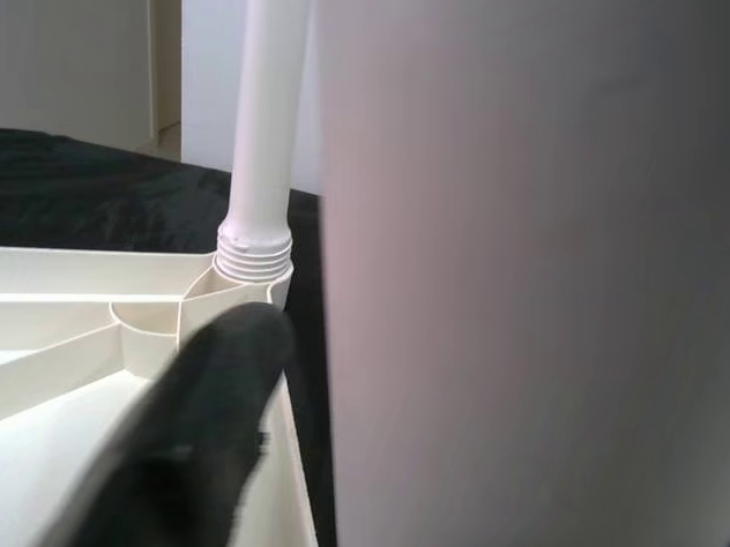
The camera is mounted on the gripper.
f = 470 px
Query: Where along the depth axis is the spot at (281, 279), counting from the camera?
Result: ~14.8 in
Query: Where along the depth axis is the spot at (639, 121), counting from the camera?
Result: ~1.5 in
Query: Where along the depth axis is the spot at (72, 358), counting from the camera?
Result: ~10.7 in
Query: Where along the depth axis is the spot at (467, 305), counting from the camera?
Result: ~3.4 in
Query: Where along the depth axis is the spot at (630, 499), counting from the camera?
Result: ~1.9 in
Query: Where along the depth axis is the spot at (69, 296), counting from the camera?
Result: ~13.7 in
